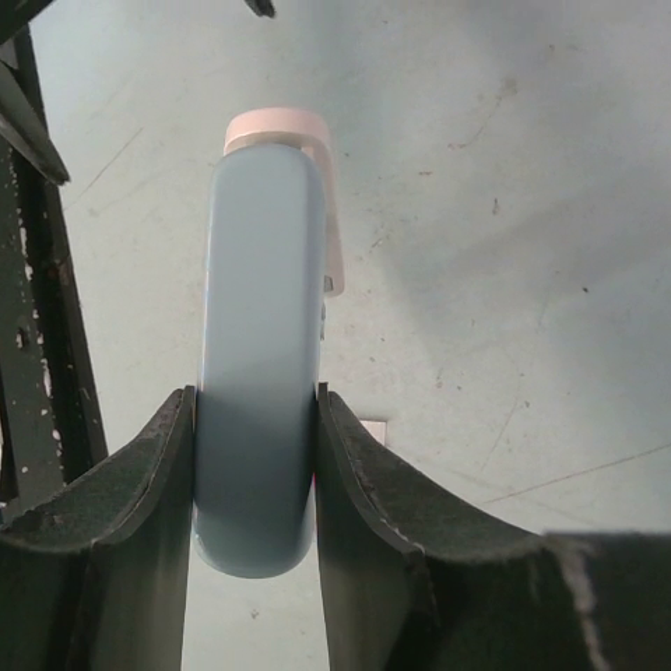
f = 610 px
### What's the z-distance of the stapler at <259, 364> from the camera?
137 mm.

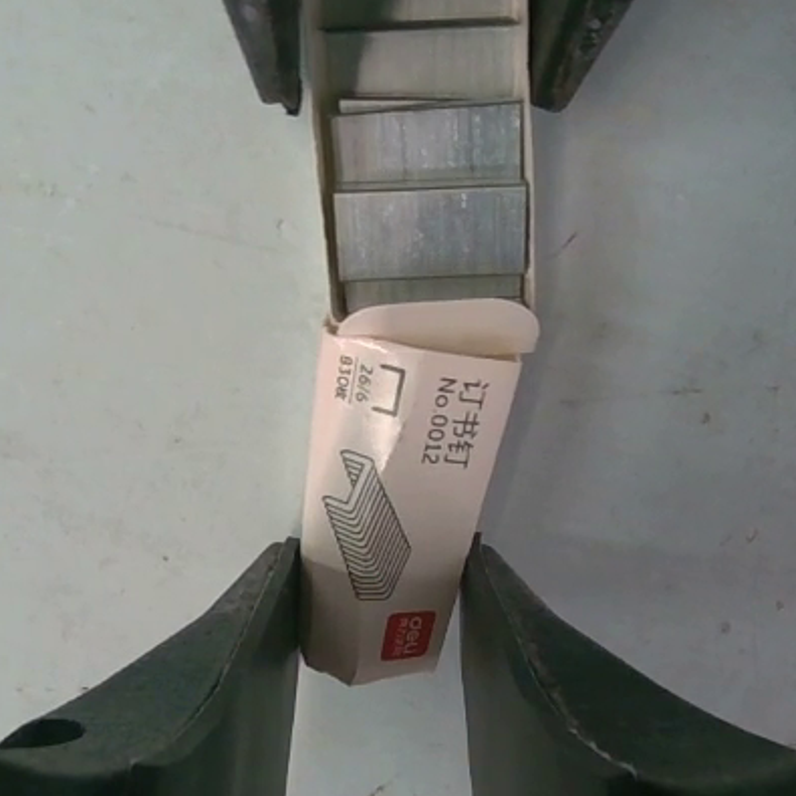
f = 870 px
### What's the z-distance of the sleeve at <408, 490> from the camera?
127 mm.

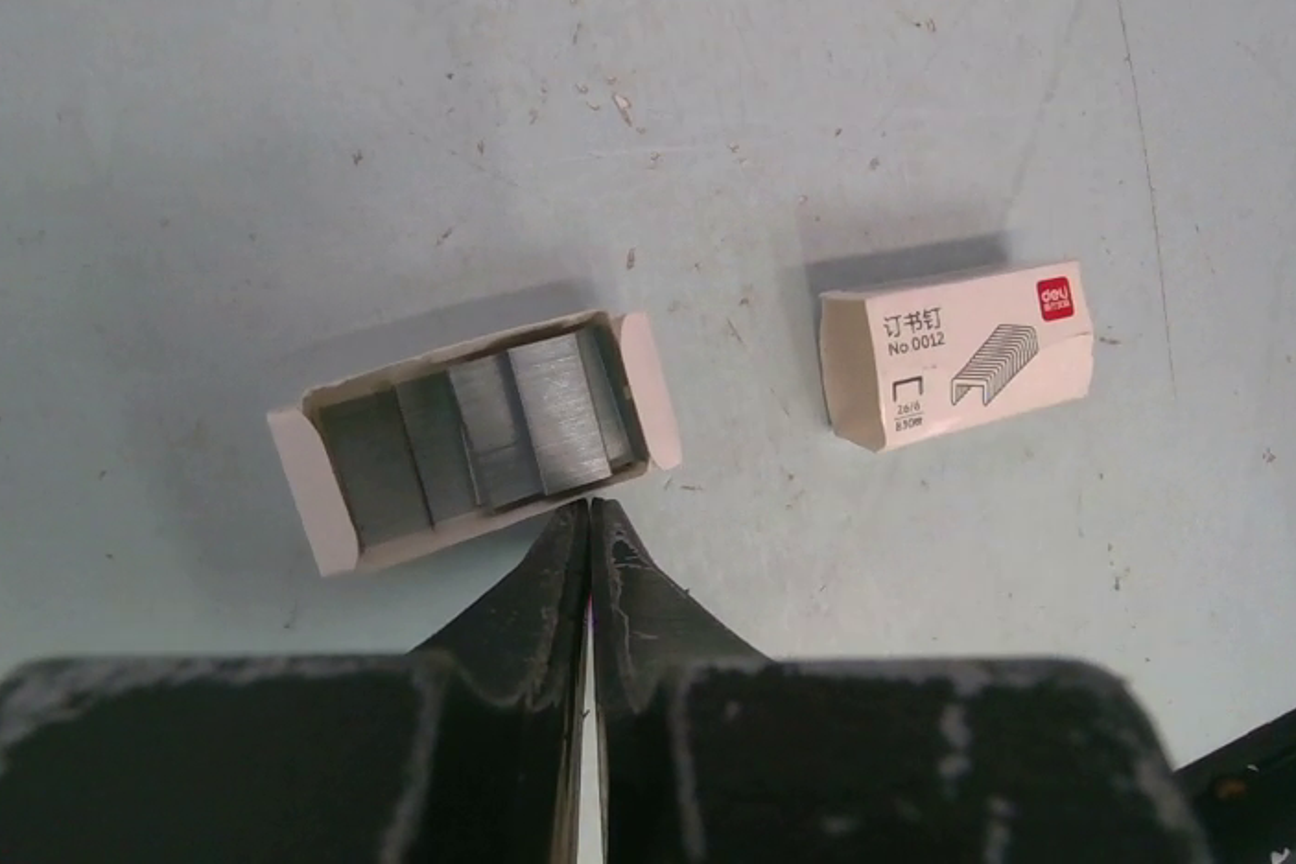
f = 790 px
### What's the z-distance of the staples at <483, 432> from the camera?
136 mm.

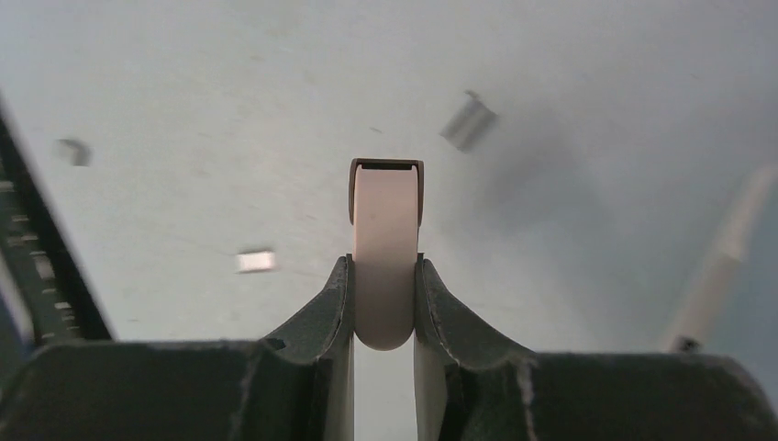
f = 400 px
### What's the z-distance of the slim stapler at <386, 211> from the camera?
135 mm.

